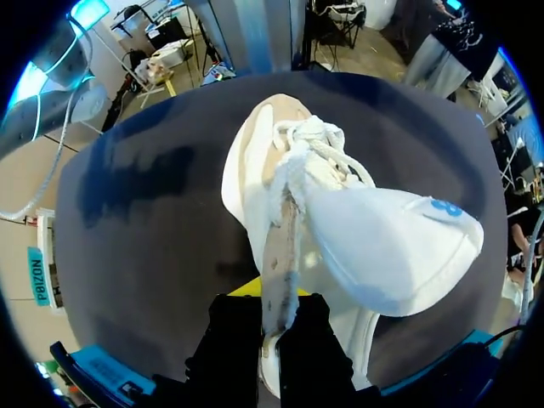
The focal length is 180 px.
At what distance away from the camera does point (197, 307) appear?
22.1cm

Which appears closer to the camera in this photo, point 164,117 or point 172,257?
point 172,257

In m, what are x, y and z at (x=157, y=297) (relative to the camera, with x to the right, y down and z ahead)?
(-0.187, 0.147, 0.229)

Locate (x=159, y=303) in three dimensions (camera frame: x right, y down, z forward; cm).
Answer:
(-18.5, 16.0, 22.7)

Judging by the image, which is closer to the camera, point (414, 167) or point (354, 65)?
point (414, 167)

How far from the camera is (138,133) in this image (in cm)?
28.6

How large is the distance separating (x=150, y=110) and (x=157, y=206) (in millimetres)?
236

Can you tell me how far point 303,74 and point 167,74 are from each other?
6.350 ft

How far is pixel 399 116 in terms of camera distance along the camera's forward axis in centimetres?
23.6

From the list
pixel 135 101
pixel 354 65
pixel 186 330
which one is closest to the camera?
pixel 186 330

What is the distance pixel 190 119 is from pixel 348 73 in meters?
0.318

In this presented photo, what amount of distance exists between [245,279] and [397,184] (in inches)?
10.18

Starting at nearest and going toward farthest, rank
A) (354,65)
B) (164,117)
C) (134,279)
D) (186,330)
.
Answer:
(186,330) → (134,279) → (164,117) → (354,65)

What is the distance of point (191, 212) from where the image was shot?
0.243 meters

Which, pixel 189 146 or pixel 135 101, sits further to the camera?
pixel 135 101

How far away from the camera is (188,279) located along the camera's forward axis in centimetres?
22.8

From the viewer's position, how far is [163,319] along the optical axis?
0.727 ft

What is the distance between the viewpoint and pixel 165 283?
0.231 metres

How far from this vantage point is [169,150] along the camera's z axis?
266mm

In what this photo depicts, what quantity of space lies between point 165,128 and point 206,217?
0.201m

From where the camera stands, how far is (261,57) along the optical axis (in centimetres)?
45.0

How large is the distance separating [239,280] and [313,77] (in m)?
0.360

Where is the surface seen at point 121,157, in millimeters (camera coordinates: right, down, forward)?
(-325, -111, 282)
